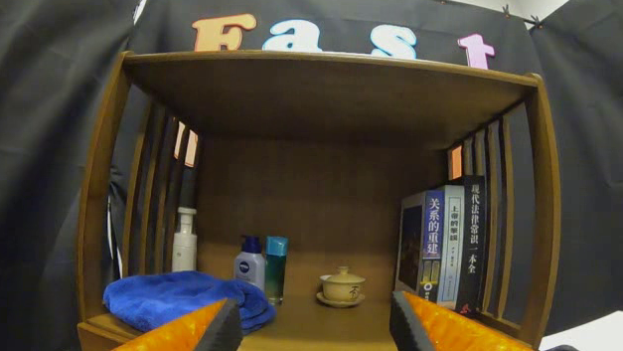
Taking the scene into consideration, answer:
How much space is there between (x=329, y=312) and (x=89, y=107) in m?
1.219

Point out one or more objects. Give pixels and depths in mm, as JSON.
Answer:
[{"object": "blue towel", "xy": [170, 295], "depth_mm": 349}]

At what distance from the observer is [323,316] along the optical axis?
0.512 metres

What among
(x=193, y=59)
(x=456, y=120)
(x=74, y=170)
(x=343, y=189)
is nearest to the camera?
(x=193, y=59)

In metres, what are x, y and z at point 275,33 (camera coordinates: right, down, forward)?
(-0.149, -0.663, 1.205)

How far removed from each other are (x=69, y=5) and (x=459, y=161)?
1443mm

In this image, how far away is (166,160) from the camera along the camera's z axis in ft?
1.810

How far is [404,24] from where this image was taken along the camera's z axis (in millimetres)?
1199

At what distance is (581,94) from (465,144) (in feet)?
3.435

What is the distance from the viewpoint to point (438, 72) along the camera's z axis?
0.364 m

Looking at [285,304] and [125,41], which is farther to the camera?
[125,41]

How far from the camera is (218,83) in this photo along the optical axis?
443 mm

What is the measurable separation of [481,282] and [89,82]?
4.812 feet

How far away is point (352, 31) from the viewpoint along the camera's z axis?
119.6 centimetres

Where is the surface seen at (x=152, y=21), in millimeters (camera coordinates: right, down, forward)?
(-765, -837, 1254)

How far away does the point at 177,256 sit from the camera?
555 millimetres

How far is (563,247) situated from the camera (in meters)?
1.028

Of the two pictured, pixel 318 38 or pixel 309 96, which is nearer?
pixel 309 96
